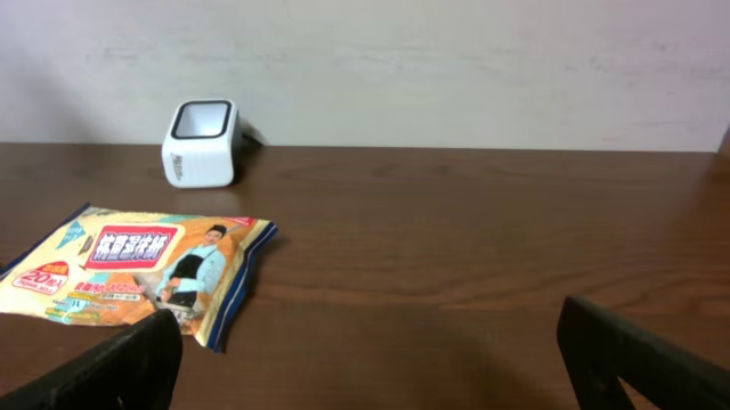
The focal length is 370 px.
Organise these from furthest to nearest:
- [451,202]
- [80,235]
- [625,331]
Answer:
1. [451,202]
2. [80,235]
3. [625,331]

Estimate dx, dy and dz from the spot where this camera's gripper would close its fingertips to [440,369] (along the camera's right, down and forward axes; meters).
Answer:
(0.057, 0.086, 0.172)

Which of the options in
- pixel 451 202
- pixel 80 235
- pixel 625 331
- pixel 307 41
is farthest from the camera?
pixel 307 41

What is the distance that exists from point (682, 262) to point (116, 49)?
76.3 cm

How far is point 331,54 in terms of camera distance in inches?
21.14

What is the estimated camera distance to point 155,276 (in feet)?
0.947

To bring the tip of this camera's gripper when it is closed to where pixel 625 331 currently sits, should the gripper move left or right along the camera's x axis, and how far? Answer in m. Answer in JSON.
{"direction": "right", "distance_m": 0.052}

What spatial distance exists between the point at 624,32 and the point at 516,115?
0.173 meters

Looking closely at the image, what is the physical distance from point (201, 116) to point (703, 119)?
74.9 centimetres

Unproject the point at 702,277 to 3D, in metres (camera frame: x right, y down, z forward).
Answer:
(0.323, 0.070, 0.348)

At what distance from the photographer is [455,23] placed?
1.676 ft

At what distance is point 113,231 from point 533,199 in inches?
18.27

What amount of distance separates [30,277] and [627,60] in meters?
0.750

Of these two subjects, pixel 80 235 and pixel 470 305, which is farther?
pixel 80 235

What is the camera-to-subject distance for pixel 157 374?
0.258 feet

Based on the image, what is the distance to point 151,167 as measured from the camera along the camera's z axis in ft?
1.792

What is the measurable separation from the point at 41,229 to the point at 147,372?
46.8cm

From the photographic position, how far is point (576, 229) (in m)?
0.415

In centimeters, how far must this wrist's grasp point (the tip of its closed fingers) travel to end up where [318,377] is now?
19.2

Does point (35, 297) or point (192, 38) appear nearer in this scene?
point (35, 297)

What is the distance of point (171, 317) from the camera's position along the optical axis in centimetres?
8.8

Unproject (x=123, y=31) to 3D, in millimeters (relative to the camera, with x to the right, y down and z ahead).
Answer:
(-345, -250, 531)

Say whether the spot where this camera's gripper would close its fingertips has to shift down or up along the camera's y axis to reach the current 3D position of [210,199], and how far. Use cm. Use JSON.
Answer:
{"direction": "up", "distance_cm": 3.9}

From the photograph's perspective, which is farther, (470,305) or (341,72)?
(341,72)

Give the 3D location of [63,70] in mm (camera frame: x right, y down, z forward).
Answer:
(-458, -205, 563)

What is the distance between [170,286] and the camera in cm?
28.0

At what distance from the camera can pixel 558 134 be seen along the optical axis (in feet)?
1.927
